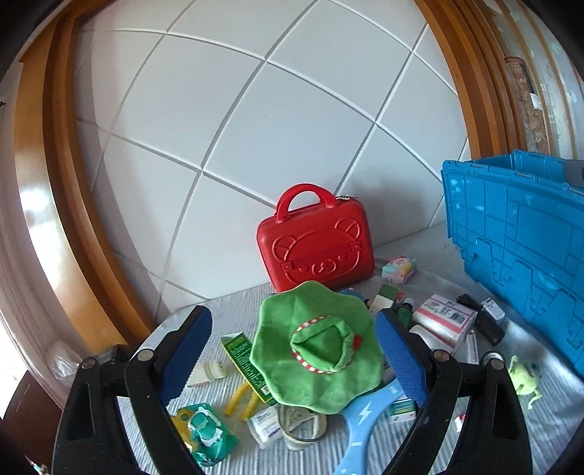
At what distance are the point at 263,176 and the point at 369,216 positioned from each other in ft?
1.253

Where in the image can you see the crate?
(518, 237)

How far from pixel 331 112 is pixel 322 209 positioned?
340 millimetres

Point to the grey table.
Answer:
(550, 420)

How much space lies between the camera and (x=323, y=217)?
532 millimetres

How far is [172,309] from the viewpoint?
0.776m

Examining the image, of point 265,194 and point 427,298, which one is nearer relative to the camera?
point 427,298

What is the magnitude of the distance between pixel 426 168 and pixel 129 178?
3.499 ft

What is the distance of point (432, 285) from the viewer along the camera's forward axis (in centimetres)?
48.0

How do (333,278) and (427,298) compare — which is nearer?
(427,298)

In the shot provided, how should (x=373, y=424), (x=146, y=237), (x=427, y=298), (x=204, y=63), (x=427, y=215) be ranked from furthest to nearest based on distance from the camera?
(x=427, y=215) → (x=146, y=237) → (x=204, y=63) → (x=427, y=298) → (x=373, y=424)

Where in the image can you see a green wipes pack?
[203,434]

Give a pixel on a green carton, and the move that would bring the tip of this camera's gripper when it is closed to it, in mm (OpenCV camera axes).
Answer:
[242, 362], offset (-89, 177, 238)

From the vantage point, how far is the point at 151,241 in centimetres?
67.5

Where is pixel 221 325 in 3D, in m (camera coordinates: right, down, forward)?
(-0.205, 0.230, 0.611)

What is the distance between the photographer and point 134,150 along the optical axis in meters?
0.561

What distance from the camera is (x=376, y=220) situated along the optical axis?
2.450 feet

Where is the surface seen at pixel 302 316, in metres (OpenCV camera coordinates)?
(0.016, 0.103, 0.324)

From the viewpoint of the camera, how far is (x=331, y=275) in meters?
0.573

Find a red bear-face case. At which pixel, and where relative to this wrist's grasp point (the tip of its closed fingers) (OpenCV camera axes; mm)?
[315,245], offset (59, -39, 414)

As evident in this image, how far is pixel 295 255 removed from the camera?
551 millimetres

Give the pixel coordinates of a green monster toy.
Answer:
(524,376)

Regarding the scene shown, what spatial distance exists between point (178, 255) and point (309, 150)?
1.831 feet
